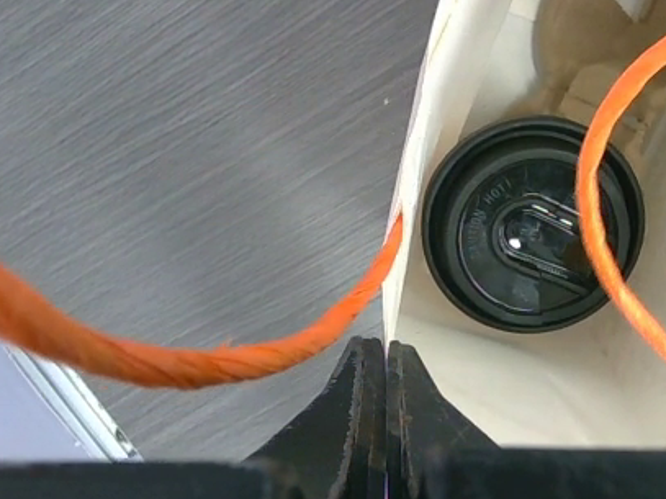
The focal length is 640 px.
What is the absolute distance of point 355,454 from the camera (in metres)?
0.080

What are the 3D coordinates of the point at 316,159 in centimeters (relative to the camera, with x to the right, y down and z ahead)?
(-0.9, -5.2, 38.2)

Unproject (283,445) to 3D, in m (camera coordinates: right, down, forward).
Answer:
(-0.006, 0.026, 0.085)

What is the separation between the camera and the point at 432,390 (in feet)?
0.347

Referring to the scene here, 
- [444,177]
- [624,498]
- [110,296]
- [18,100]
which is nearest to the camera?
[624,498]

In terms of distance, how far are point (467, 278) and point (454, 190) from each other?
36 millimetres

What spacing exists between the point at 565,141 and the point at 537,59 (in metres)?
0.097

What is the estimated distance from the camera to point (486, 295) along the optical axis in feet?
0.825

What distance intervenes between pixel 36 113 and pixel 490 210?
0.288 metres

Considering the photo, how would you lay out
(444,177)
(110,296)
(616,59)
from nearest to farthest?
(444,177) < (616,59) < (110,296)

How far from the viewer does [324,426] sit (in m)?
0.091

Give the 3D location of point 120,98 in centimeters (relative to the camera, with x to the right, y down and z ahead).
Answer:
(-12.3, -8.7, 39.0)

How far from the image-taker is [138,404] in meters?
0.444

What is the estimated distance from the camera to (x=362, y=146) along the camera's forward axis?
37.6cm

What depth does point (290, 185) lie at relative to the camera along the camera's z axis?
388 millimetres

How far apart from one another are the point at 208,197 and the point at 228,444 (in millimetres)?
170

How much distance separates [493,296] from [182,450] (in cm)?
28.5

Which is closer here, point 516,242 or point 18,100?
point 516,242

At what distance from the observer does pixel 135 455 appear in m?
0.456

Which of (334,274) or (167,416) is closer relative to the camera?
(334,274)

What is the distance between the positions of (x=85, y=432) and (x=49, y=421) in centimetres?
3.1

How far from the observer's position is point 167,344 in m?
0.427
